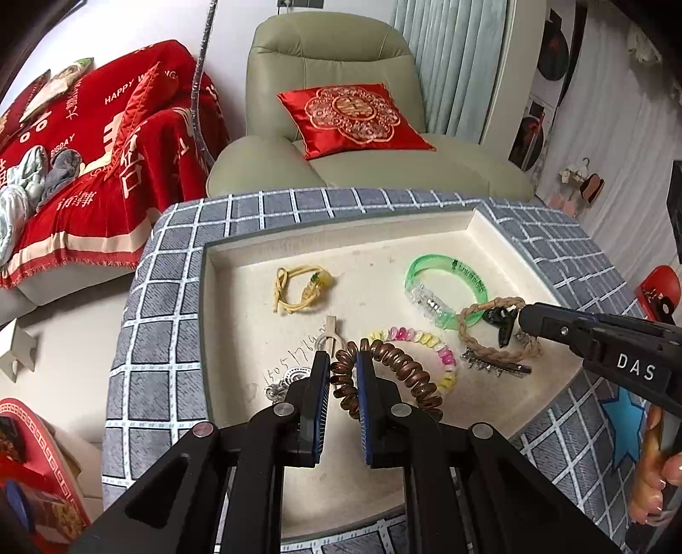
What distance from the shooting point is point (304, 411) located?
2.98 inches

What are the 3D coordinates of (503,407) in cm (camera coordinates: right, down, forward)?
(11.6, 8.4, 15.3)

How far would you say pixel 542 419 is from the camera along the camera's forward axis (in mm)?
146

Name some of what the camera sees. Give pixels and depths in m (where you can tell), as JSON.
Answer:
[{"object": "cream tray", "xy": [239, 273], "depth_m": 0.212}, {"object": "green bangle", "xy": [452, 277]}, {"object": "grey checked cloth", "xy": [171, 273], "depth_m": 0.206}, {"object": "red cushion", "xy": [354, 115], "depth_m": 0.672}, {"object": "spiked barrette", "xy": [495, 367], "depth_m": 0.172}, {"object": "brown spiral hair tie", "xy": [409, 375]}]

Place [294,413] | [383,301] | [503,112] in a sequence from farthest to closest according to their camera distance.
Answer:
[503,112]
[383,301]
[294,413]

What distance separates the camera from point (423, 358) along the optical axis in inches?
6.88

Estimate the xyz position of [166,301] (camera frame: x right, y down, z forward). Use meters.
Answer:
(-0.150, 0.008, 0.186)

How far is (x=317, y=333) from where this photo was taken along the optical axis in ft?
0.598

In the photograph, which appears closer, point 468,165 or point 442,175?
point 442,175

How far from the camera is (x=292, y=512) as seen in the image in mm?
105

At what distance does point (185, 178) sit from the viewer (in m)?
0.545

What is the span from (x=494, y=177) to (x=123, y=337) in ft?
2.926

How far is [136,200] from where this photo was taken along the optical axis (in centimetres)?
49.1

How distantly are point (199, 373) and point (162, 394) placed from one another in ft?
0.108

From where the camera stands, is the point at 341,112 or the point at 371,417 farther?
the point at 341,112

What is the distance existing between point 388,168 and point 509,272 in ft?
1.524

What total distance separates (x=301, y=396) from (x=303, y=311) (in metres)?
0.110

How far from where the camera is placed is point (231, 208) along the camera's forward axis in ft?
0.923
